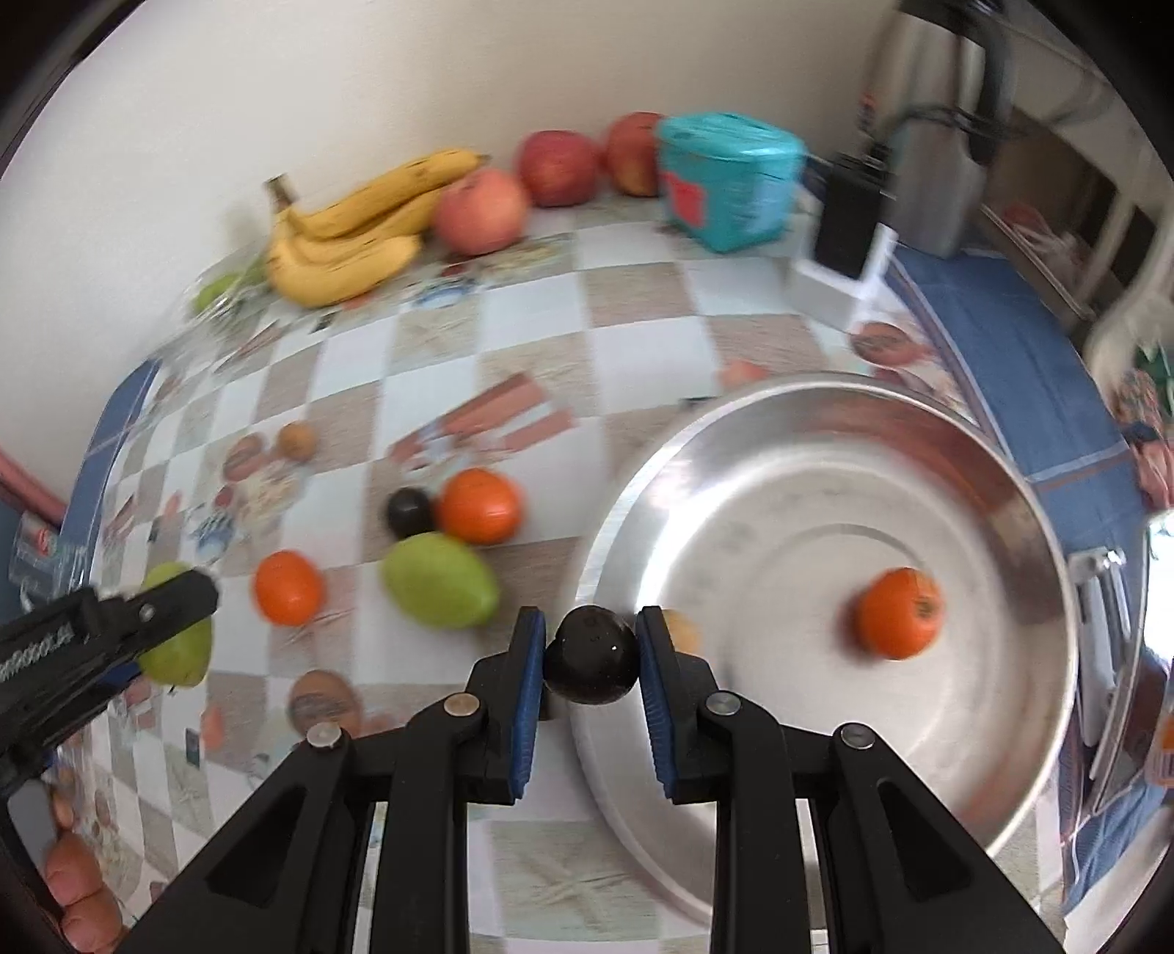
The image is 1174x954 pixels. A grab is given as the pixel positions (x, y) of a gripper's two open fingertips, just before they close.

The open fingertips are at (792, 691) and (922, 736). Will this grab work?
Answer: No

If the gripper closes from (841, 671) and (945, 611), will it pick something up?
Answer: Yes

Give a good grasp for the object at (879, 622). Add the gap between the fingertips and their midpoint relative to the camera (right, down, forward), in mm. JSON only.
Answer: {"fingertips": [[865, 555], [903, 685]], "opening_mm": 59, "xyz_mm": [124, 47, 151]}

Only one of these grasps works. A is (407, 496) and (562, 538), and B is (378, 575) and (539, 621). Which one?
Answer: B

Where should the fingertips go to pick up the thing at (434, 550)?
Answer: [[418, 642], [509, 472]]

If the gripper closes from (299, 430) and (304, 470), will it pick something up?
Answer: Yes

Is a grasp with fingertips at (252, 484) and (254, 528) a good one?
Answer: No

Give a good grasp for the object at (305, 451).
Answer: [[282, 477], [325, 419]]

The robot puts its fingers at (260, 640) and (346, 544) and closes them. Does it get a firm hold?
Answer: Yes

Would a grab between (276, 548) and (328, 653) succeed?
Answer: Yes

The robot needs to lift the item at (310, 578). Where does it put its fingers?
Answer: [[285, 649], [317, 541]]

